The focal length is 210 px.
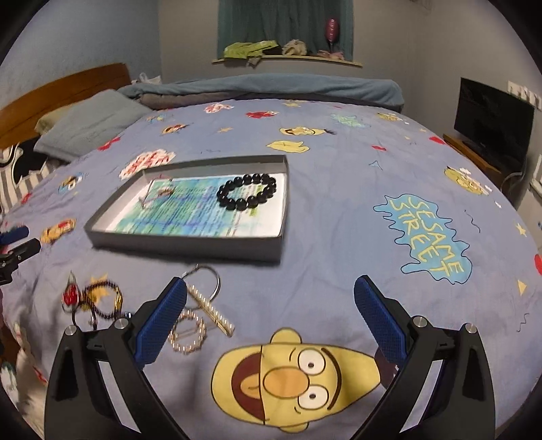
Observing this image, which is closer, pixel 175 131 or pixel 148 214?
pixel 148 214

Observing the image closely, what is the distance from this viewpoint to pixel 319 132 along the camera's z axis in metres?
0.54

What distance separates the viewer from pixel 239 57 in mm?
1654

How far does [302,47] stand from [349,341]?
2647 mm

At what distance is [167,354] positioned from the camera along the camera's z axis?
0.14 meters

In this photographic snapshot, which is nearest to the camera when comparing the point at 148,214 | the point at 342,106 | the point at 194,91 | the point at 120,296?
the point at 120,296

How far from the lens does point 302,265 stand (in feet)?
0.66

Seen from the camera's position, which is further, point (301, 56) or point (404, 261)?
point (301, 56)

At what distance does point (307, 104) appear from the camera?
895mm

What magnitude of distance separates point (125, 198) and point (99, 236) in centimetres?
12.5

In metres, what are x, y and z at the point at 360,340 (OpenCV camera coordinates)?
(0.076, 0.097, 0.138)

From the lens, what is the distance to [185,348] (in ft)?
0.47

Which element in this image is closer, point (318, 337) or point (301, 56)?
point (318, 337)

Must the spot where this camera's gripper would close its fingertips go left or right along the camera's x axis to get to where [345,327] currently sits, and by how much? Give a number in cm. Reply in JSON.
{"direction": "right", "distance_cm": 6.3}

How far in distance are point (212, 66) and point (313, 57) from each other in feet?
3.59

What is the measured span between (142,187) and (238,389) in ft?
1.27

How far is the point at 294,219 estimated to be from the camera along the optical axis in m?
0.25

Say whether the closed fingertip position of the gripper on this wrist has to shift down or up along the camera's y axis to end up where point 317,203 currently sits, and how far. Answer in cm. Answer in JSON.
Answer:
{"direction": "up", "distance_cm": 6.1}

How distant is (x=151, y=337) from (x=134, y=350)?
11 mm

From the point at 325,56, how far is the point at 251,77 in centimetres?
153.7

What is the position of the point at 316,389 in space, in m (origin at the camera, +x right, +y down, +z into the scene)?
(0.036, 0.125, 0.114)

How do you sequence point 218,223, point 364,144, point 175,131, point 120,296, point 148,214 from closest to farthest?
point 120,296
point 218,223
point 148,214
point 364,144
point 175,131

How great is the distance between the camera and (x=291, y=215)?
10.28 inches

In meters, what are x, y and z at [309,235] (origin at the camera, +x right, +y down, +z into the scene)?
(0.047, 0.015, 0.232)

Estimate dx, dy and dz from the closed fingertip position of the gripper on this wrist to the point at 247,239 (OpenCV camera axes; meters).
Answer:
(-0.019, -0.021, 0.056)

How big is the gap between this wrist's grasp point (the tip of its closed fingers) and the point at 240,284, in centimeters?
6.7

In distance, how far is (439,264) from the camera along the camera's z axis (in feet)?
0.61
